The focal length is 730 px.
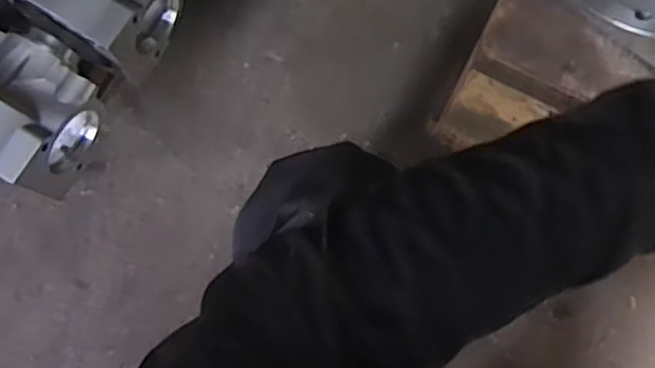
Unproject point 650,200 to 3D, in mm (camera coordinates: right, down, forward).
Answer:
(126, 6, 284)

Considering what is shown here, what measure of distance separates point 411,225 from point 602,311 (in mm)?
780

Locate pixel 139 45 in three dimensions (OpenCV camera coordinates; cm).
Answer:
(-21.0, -15.6, 80.3)

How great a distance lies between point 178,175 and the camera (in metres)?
1.00

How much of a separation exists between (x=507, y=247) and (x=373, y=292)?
55 mm

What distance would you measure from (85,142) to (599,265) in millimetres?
649

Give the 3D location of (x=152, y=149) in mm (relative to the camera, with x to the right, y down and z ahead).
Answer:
(-244, -50, 1013)

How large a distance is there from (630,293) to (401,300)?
797mm

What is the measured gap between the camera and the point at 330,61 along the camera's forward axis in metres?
1.05

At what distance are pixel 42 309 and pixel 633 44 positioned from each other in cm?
77.8

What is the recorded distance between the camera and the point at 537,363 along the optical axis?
0.97m

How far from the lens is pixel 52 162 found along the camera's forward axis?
0.80 metres

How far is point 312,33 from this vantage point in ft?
3.46

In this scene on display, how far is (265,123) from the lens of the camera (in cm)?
102.3

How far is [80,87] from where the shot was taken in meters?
0.75

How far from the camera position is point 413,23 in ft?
3.46

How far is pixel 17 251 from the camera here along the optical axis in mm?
1069

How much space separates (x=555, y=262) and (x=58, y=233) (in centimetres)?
87.0
